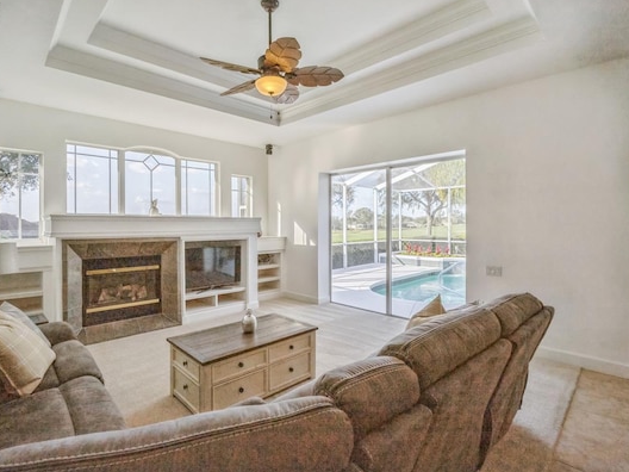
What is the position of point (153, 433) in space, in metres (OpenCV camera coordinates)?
(-0.34, 0.41, 0.66)

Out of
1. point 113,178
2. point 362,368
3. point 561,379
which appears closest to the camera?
point 362,368

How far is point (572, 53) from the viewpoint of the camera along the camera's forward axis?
2.97 meters

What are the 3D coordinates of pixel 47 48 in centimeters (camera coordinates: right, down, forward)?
(-235, -164, 270)

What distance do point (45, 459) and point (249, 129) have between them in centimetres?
496

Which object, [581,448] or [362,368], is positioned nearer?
[362,368]

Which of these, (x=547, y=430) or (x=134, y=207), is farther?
(x=134, y=207)

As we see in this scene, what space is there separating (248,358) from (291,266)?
369 cm

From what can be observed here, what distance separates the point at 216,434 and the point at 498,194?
392 cm

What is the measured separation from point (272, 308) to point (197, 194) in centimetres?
232

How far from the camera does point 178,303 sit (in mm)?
4434

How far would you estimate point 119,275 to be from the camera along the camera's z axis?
432cm

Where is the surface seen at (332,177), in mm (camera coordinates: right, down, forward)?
(308, -1046, 5770)

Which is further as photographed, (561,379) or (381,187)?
(381,187)

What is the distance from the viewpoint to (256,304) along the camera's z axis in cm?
539

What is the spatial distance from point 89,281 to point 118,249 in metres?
0.54

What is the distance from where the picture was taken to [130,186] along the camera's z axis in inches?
185

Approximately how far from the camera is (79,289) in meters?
3.78

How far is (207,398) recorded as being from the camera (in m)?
2.16

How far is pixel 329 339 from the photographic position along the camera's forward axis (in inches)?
153

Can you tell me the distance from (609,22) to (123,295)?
18.7 feet

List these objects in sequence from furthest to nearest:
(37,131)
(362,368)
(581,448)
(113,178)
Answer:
(113,178), (37,131), (581,448), (362,368)

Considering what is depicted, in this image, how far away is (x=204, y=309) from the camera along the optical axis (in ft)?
15.6
